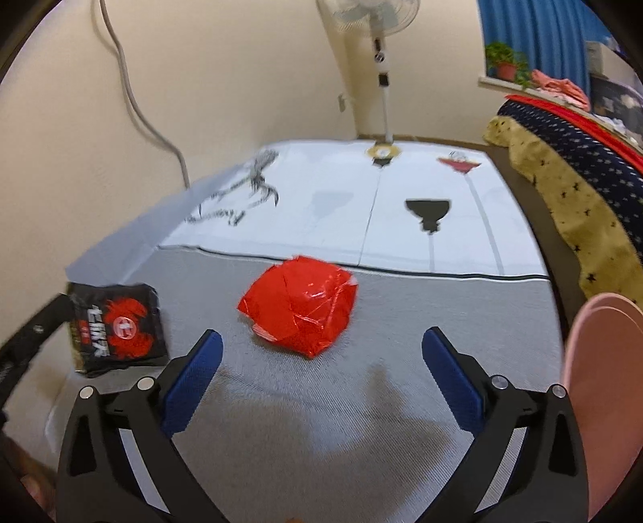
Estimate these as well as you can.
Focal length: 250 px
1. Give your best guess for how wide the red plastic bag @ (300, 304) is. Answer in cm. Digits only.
7.6
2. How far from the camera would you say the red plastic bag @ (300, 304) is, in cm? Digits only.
16.6
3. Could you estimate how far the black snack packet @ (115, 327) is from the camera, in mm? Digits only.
137
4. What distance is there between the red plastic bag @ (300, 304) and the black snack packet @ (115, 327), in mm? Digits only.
150
